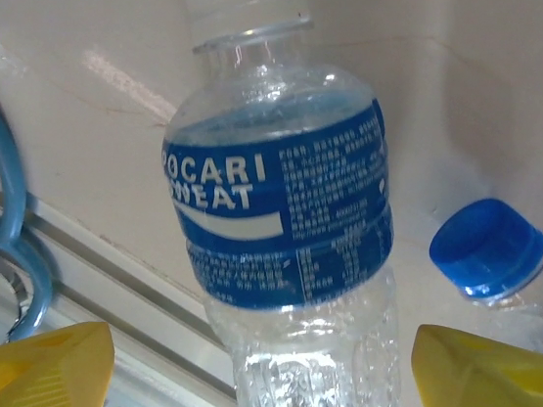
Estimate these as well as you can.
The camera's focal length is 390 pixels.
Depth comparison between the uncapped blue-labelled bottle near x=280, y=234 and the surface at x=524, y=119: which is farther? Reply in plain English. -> In this photo, of the uncapped blue-labelled bottle near x=280, y=234 and the surface at x=524, y=119, the more distant one is the surface at x=524, y=119.
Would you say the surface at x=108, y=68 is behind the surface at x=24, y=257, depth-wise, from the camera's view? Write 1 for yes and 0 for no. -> 0
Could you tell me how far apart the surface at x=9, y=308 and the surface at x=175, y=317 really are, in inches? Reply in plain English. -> The surface at x=175, y=317 lies at a distance from the surface at x=9, y=308 of about 3.8 inches.
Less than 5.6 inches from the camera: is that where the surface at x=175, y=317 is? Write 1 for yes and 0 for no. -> 0
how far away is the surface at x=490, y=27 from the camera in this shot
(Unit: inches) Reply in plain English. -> The camera is separated from the surface at x=490, y=27 by 4.7 inches.
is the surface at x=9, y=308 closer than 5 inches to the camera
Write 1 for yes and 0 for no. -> 0
